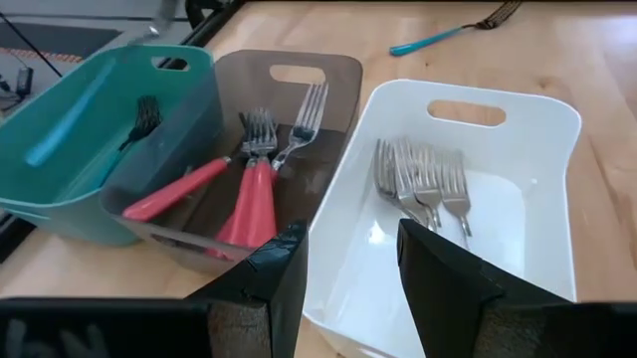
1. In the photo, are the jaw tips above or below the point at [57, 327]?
above
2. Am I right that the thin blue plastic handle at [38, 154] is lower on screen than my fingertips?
no
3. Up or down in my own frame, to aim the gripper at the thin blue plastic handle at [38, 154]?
down
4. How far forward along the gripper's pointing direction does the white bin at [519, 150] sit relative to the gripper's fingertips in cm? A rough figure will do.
approx. 15 cm
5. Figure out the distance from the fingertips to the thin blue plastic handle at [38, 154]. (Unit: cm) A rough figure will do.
approx. 33 cm
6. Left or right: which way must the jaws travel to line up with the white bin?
right
